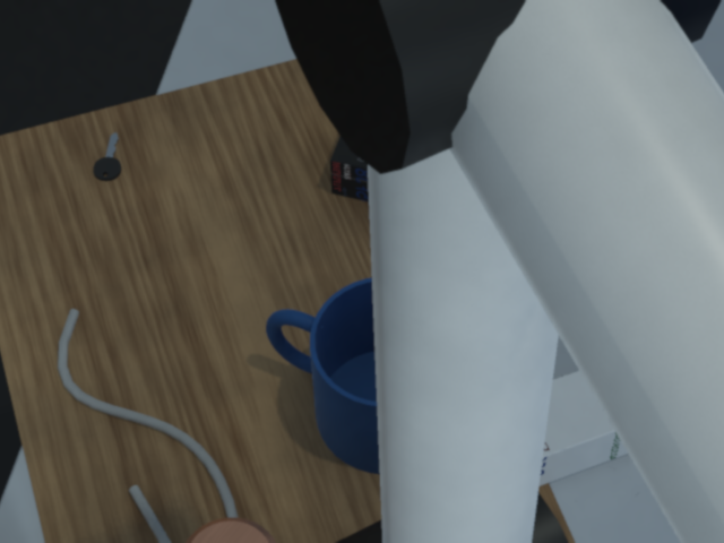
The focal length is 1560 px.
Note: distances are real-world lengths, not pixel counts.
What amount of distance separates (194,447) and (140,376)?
68 mm

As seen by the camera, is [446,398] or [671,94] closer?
[671,94]

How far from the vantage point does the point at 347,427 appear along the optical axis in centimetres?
93.5

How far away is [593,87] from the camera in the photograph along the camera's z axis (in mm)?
394

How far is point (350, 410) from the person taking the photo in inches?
36.08

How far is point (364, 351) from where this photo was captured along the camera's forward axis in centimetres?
101.5

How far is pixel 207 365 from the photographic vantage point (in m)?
1.018

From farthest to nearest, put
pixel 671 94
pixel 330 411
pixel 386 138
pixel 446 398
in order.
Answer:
pixel 330 411
pixel 446 398
pixel 386 138
pixel 671 94

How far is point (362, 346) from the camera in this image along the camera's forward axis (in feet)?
3.311

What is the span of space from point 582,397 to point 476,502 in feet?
1.093

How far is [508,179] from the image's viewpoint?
0.406m

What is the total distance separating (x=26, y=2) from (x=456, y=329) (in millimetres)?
1826

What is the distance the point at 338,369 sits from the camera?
1011 mm

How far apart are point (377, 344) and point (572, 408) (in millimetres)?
384

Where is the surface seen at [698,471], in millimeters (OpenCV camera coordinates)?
(81, 48, 377)

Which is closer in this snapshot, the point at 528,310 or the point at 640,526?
the point at 528,310

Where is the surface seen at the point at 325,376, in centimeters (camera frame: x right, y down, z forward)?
(-2.1, 6.1, 91.4)
